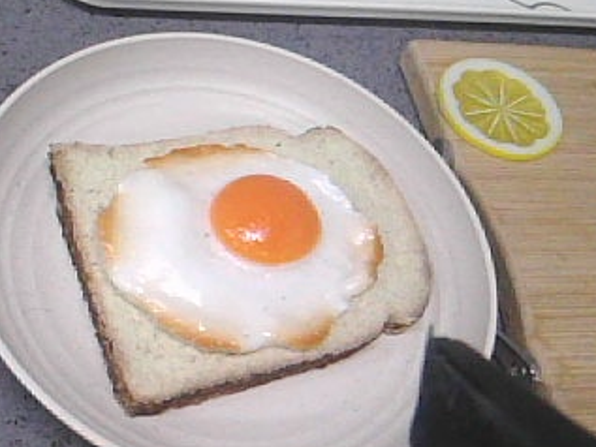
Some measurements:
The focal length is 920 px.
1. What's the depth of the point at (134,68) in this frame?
around 37.7cm
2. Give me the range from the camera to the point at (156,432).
around 29.8cm
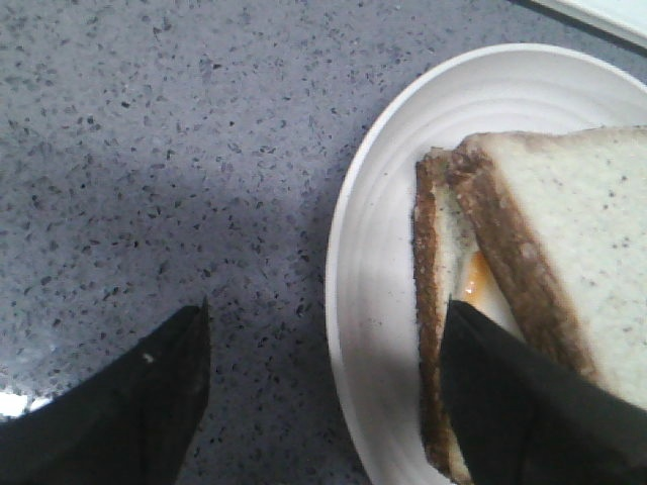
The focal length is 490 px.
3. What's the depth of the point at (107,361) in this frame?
around 14.3cm
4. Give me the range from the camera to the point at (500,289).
around 15.3cm
